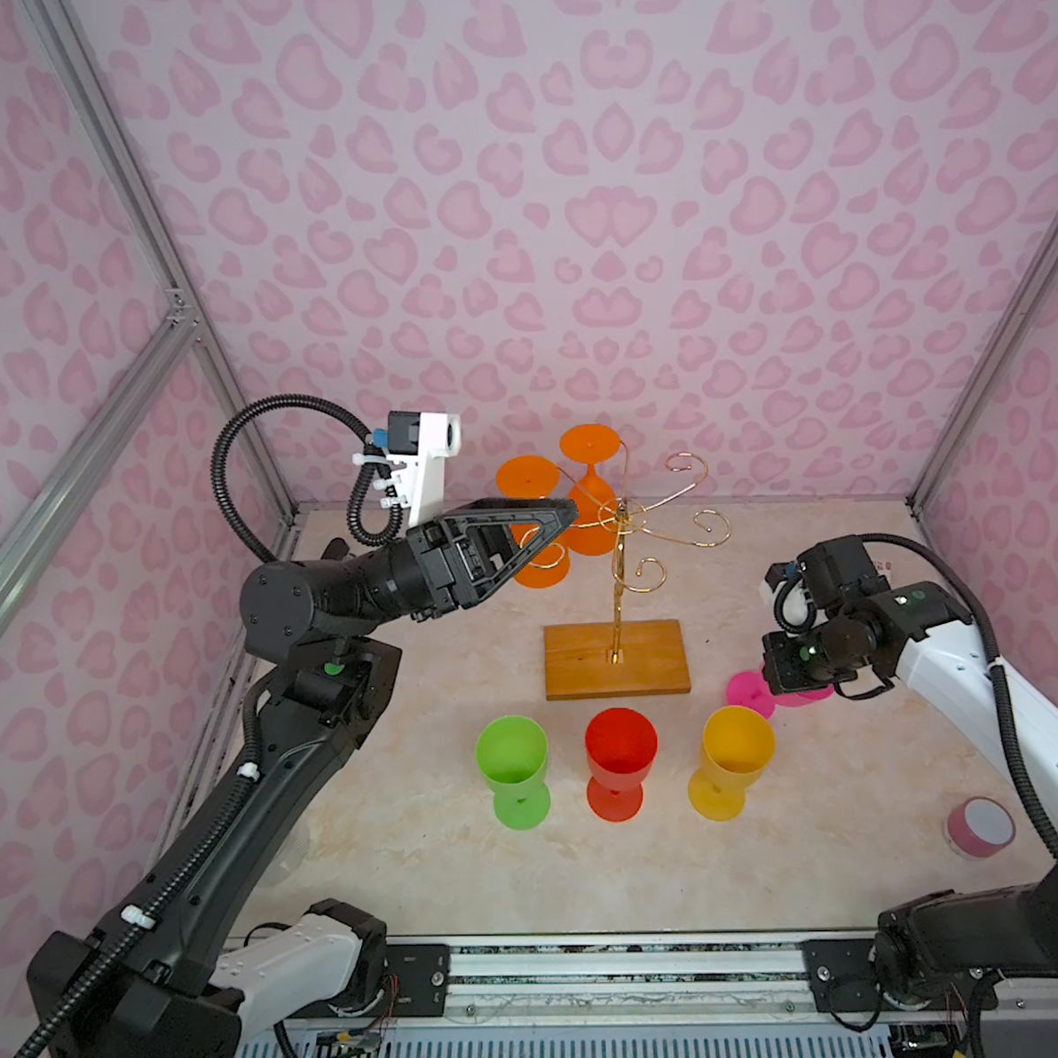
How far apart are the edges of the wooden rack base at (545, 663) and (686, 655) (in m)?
0.21
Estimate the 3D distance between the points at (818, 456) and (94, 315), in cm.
109.5
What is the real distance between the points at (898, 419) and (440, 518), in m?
0.97
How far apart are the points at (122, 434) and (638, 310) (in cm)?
69.8
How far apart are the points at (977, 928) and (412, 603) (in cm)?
54.5
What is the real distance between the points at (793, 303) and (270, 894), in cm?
106.1
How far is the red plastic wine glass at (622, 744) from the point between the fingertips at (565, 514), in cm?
39.6
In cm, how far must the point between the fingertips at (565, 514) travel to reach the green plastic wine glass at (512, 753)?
43.1
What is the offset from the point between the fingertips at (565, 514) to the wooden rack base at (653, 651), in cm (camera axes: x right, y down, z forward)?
13.0, 17.2, 52.1
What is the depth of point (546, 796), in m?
0.89
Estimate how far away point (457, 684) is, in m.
1.00
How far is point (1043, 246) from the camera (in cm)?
89.9
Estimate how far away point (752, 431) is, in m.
1.16
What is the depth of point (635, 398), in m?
1.09
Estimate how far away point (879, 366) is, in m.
1.06
